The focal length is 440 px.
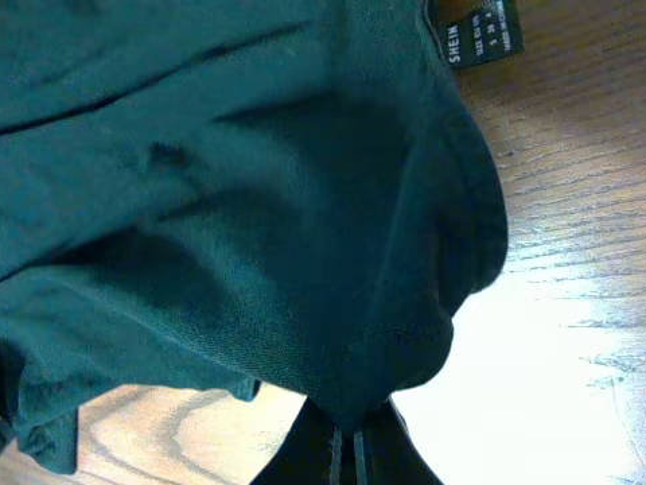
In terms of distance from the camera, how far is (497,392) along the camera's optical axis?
7.30 inches

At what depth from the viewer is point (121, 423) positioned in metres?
0.328

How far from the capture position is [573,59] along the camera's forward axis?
0.146 metres

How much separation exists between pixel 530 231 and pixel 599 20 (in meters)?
0.076

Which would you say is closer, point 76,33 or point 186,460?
point 76,33

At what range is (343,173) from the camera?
7.50 inches

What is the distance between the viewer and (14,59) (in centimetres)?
27.1

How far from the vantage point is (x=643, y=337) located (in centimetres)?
15.4

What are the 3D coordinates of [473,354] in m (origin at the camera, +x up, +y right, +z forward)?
(-0.049, 0.066, 0.187)

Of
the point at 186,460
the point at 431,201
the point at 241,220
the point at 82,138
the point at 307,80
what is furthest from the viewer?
the point at 186,460

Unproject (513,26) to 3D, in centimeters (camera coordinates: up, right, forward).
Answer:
(7.8, 6.9, 15.3)

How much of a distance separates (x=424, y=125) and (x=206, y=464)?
0.255 m

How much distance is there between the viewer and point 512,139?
16.2 cm

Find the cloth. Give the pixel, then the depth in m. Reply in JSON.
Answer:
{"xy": [232, 202], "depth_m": 0.223}

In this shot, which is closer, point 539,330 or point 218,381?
point 539,330

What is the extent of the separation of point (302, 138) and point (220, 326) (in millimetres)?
100

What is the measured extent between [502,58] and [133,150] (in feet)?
0.652

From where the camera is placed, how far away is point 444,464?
20.5cm
